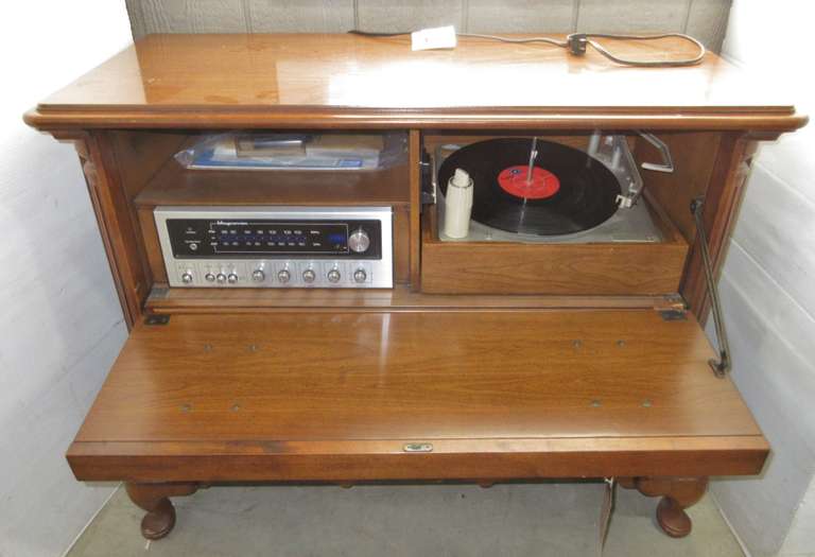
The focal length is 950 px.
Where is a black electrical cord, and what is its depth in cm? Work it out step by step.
Position in the image: (584, 41)
Edge pixels: (348, 32), (705, 51)
Apparent size = √((705 − 348)² + (51 − 32)²) = 358 px
True size ≈ 58.6 cm
Distance from the camera = focal length × true size ÷ apparent size = 950 × 58.6 ÷ 358 = 155.5 cm
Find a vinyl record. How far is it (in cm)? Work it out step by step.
Position in the image: (540, 197)
Edge pixels: (440, 170), (614, 202)
Apparent size = √((614 − 440)² + (202 − 170)²) = 177 px
True size ≈ 29.3 cm
Distance from the camera = focal length × true size ÷ apparent size = 950 × 29.3 ÷ 177 = 157.3 cm
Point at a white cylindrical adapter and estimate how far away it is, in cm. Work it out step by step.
Position in the image: (458, 205)
Edge pixels: (455, 237), (461, 169)
Apparent size = √((461 − 455)² + (237 − 169)²) = 68 px
True size ≈ 10.6 cm
Distance from the camera = focal length × true size ÷ apparent size = 950 × 10.6 ÷ 68 = 148.1 cm
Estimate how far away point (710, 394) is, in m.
1.373
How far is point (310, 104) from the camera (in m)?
1.335
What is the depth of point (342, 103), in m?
1.338
